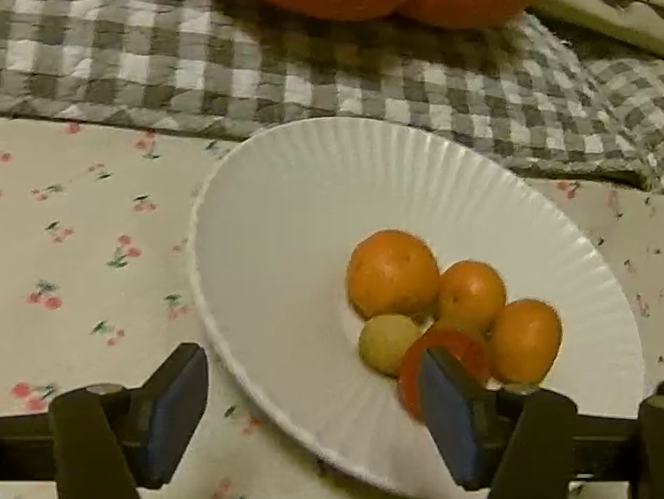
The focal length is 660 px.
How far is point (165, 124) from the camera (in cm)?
34.2
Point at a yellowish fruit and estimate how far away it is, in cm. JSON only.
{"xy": [394, 273], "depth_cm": 28.0}
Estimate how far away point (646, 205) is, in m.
0.431
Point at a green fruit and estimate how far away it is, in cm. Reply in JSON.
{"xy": [384, 342], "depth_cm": 26.5}
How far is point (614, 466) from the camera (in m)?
0.089
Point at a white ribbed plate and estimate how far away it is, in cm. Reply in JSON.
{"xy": [285, 205], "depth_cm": 30.4}
